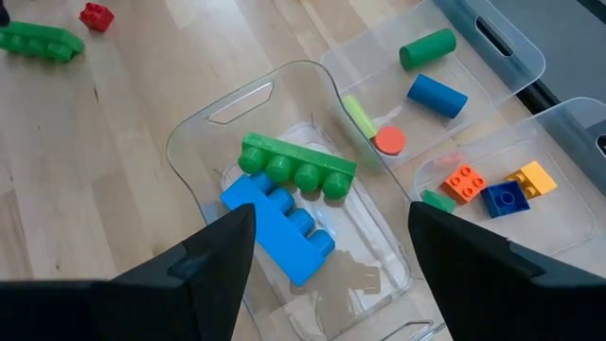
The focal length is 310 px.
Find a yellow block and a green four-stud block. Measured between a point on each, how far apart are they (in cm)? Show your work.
Yellow block: pixel (537, 184), depth ≈ 30.9 cm
Green four-stud block: pixel (289, 161), depth ≈ 33.2 cm
Difference in the image plane ≈ 25.5 cm
Depth difference = 33.2 - 30.9 = 2.3 cm
Straight-line distance = √(difference in the image plane² + depth difference²) = √(25.5² + 2.3²) = 25.6 cm
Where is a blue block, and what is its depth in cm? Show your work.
Location: (299, 252)
Opposite edges: (238, 180), (319, 267)
Size in the image = √((319 - 238)² + (267 - 180)²) = 119 px
True size ≈ 12.7 cm
Distance from the camera = focal length × true size / size in the image = 310 × 12.7 / 119 = 33.1 cm
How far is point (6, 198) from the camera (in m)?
0.398
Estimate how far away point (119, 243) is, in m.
0.366
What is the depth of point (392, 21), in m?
0.425
